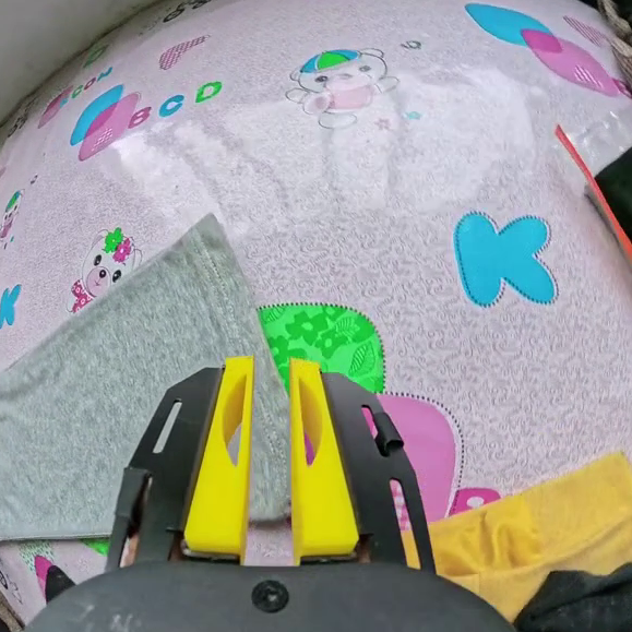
the surface at (69,321) distance to camera	250 mm.
the surface at (269,192) or the surface at (272,536) nearer camera	The surface at (272,536).
viewer distance to the surface at (212,297)	208 mm.
more distant: the surface at (227,480) or the surface at (69,291)	The surface at (69,291).
the surface at (265,114) depth (from camera)	253 mm.
